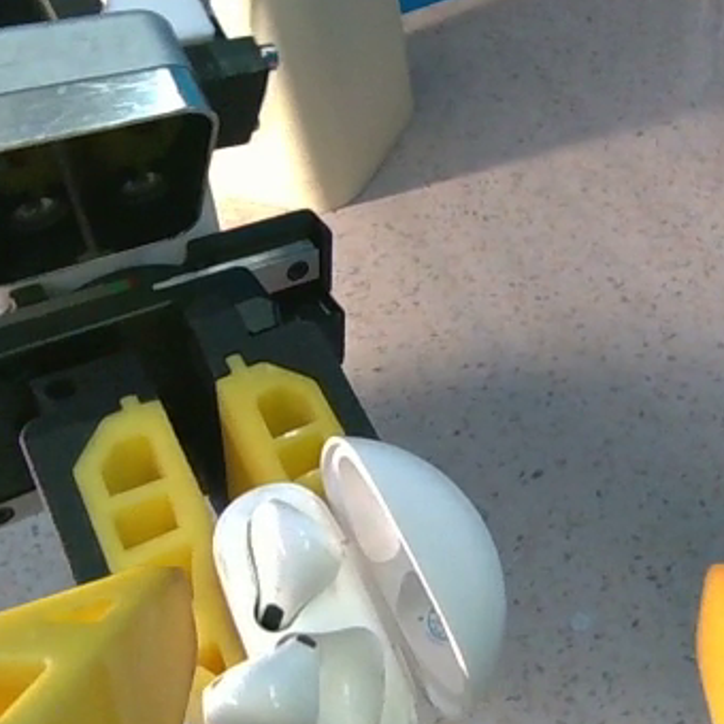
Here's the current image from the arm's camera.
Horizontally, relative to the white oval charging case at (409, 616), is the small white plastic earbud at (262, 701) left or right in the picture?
left
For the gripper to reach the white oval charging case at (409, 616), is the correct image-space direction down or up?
down
